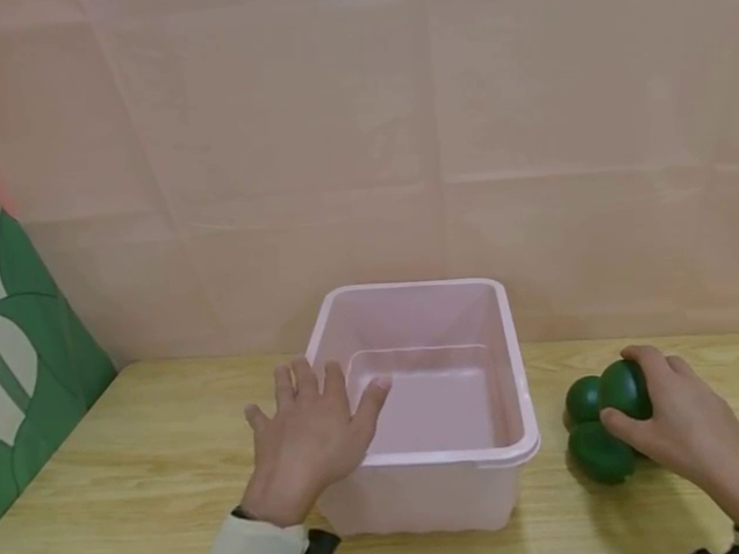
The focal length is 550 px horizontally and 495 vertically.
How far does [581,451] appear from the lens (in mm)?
547

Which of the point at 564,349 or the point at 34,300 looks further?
the point at 564,349

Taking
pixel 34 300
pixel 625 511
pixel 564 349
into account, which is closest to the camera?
pixel 625 511

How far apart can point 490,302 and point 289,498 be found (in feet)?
1.202

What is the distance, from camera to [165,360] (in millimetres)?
839

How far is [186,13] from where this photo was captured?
0.534 metres

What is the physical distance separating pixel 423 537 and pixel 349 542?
6.9 centimetres

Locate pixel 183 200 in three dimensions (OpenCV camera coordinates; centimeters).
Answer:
(-21.7, -10.1, 66.7)

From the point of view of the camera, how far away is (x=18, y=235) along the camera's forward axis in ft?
2.213

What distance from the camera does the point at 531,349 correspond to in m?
0.784

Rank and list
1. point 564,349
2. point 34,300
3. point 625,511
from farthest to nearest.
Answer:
point 564,349 > point 34,300 > point 625,511

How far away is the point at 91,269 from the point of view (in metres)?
0.741

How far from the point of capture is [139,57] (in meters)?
0.558

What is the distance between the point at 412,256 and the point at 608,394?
0.995 feet

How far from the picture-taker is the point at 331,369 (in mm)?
535

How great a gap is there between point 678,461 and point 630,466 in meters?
0.163

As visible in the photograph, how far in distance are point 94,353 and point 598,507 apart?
66.5 cm

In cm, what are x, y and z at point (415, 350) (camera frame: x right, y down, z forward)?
(6.1, 10.5, 70.8)

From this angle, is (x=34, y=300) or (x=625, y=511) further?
(x=34, y=300)

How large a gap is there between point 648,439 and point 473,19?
1.463ft

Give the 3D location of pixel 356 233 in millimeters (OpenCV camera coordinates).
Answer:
(-15, -60, 680)

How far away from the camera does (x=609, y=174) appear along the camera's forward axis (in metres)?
0.607
